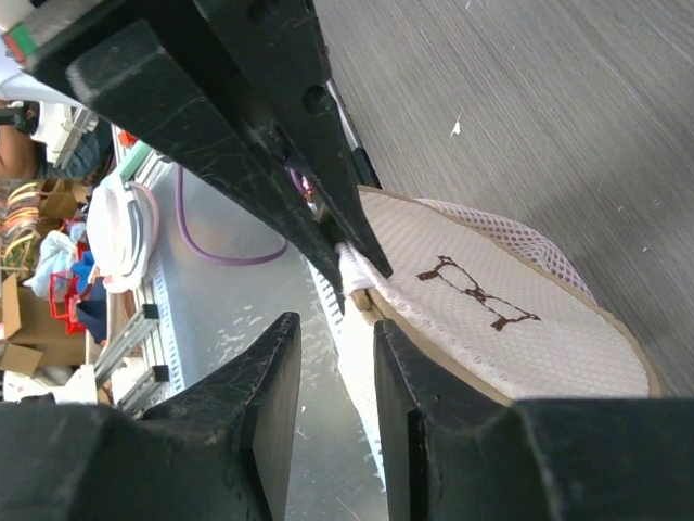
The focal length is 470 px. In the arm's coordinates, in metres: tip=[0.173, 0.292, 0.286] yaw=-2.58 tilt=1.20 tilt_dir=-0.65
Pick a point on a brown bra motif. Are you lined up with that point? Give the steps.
Brown bra motif: at (474, 292)
Where the gripper would land if lowered straight down: (585, 341)
Error right in the image: about 0.014 m (measured in the arm's xy plane; from this camera angle, the point appears left of the landing spot)
Error up in the image: about 0.015 m
Image right, in the arm's axes = (cos(yaw), sin(yaw)) = (cos(-2.58), sin(-2.58)) = (-0.846, -0.533)
Image up, in the arm's axes = (-sin(yaw), cos(yaw)) = (0.533, -0.846)
Move = error right * image right + error up * image up = 0.014 * (-0.846, -0.533) + 0.015 * (0.533, -0.846) = (-0.004, -0.020) m
New position = tip + move = (0.173, 0.292) + (-0.004, -0.020) = (0.169, 0.272) m
Length of the move = sqrt((-0.004)^2 + (-0.020)^2) = 0.02040 m
Lined up (within 0.02 m)? 0.02040 >= 0.02, so no
